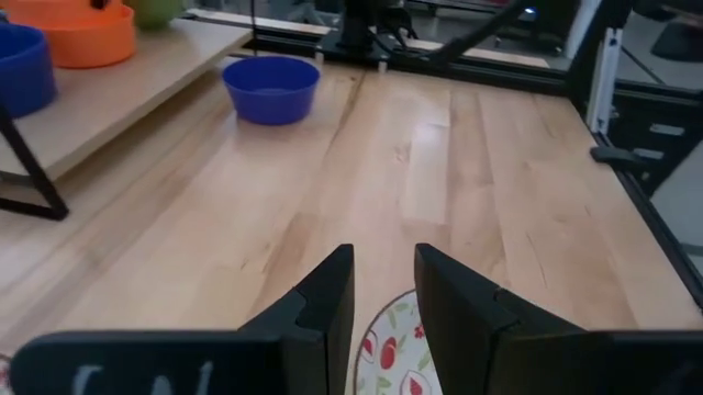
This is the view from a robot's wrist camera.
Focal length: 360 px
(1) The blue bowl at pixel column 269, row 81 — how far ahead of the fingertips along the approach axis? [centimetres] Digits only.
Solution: 42
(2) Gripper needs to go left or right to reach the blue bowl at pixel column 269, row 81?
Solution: left
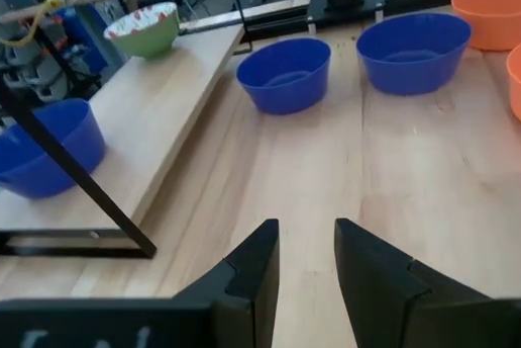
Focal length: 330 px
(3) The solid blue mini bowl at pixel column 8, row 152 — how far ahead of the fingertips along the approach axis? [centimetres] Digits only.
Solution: 24
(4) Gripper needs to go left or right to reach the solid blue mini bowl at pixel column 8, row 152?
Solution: left
